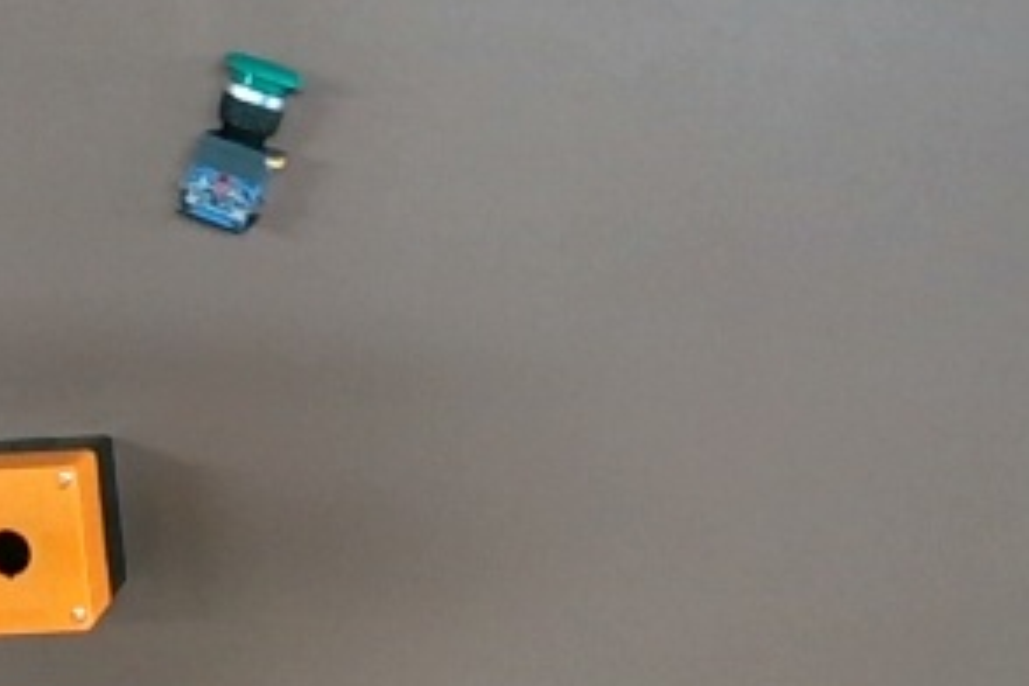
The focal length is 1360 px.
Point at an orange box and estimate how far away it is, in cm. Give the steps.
Location: (19, 516)
Opposite edges: (16, 443), (31, 631)
Size in the image = √((31 - 16)² + (631 - 443)²) = 189 px
True size ≈ 8.6 cm
Depth = focal length × true size / size in the image = 1360 × 8.6 / 189 = 61.9 cm
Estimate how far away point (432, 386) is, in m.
0.661
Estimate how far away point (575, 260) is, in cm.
65.0
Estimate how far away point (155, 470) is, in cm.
67.2
